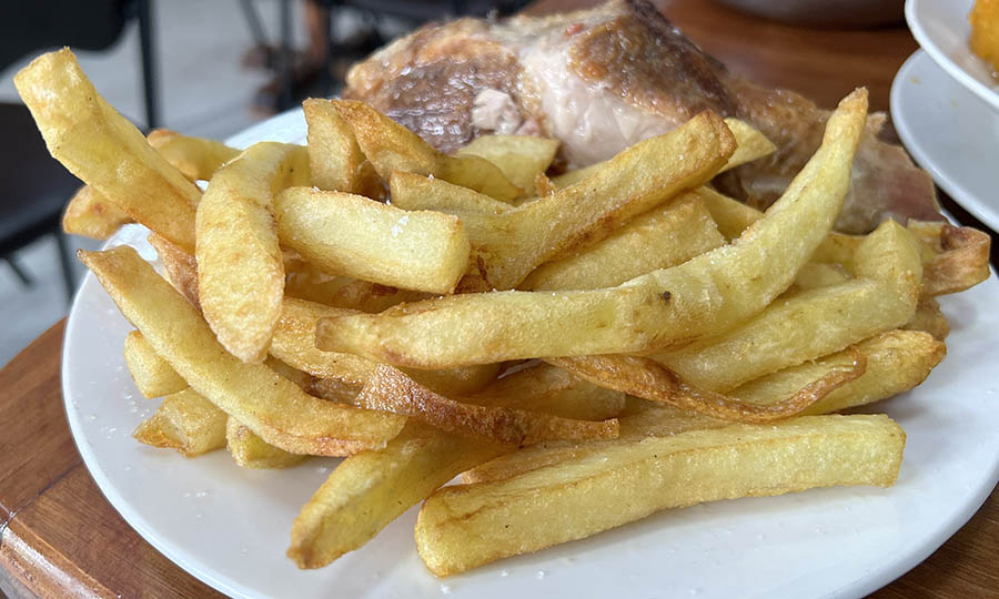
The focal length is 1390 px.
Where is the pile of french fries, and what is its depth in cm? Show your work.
Position in the image: (502, 316)
Edges: (82, 256), (935, 363)
Size in pixels = √((935 - 82)² + (363 - 256)²) = 860 px
Actual size ≈ 17.7 cm
Depth = focal length × actual size / size in pixels = 1390 × 17.7 / 860 = 28.6 cm
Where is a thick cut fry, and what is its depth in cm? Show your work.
Position in the image: (632, 303)
Edges: (325, 347), (836, 214)
Size in pixels = √((836 - 325)² + (347 - 214)²) = 528 px
Actual size ≈ 10.4 cm
Depth = focal length × actual size / size in pixels = 1390 × 10.4 / 528 = 27.4 cm
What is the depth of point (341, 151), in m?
0.306
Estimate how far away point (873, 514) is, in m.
0.280
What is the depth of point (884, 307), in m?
0.299
